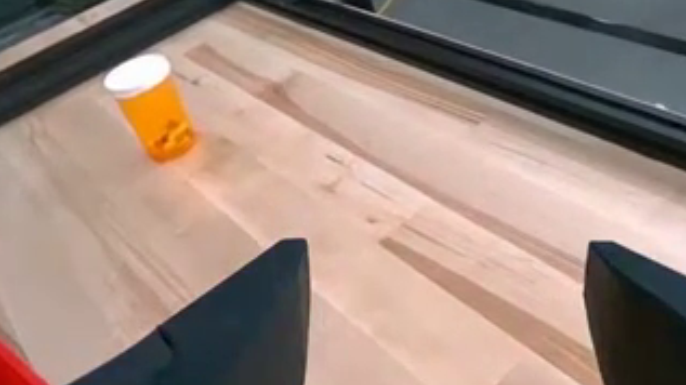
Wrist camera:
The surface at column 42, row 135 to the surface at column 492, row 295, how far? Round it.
43 centimetres.
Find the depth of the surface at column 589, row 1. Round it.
234 centimetres.
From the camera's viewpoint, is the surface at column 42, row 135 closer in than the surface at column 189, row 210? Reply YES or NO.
NO.
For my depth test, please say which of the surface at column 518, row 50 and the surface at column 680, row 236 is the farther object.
The surface at column 518, row 50.
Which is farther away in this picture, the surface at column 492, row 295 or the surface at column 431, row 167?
The surface at column 431, row 167.
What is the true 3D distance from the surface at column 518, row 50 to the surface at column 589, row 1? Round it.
37 centimetres.
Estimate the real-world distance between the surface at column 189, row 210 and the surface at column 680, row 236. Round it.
30 centimetres.
